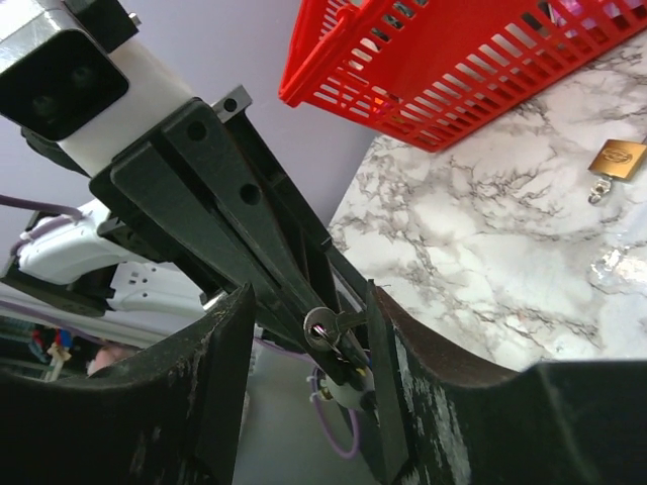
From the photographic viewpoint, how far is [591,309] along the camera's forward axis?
1.069 ft

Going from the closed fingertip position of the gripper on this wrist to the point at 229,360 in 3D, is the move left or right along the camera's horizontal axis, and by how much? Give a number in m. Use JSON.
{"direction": "left", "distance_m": 0.021}

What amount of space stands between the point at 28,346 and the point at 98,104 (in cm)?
254.2

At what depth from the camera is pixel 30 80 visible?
0.444 ft

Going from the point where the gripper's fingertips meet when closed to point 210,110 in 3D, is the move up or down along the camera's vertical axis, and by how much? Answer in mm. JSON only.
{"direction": "up", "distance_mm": 73}

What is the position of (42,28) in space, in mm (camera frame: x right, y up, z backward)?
(-94, 71, -130)

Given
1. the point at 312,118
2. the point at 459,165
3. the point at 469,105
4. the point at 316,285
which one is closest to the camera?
the point at 316,285

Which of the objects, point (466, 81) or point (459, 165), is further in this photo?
point (459, 165)

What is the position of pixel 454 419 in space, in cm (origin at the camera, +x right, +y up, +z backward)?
(1.6, -2.2, -5.0)

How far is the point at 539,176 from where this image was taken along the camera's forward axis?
415 mm

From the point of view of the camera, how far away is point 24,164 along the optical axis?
1.977 ft

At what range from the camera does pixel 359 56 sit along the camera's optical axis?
16.47 inches

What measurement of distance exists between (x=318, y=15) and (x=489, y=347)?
48.5 centimetres

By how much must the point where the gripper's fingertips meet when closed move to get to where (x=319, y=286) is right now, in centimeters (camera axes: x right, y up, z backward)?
(0.3, -0.1, -4.8)

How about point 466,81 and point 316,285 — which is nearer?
point 316,285

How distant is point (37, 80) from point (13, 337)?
2.562 metres

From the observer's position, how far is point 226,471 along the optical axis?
10.5 cm

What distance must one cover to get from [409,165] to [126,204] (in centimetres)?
52.0

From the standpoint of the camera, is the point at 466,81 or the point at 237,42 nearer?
the point at 466,81

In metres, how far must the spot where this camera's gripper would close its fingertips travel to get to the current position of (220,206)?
0.054

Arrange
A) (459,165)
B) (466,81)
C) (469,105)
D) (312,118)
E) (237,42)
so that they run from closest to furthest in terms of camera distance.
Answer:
(466,81)
(469,105)
(459,165)
(237,42)
(312,118)

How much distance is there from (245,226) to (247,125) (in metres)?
0.057

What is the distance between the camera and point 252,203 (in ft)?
0.538

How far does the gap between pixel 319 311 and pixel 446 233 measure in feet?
1.283

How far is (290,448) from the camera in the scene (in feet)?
2.071

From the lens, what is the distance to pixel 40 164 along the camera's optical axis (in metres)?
0.608

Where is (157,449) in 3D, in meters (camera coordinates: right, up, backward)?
(-0.028, -0.033, -0.064)
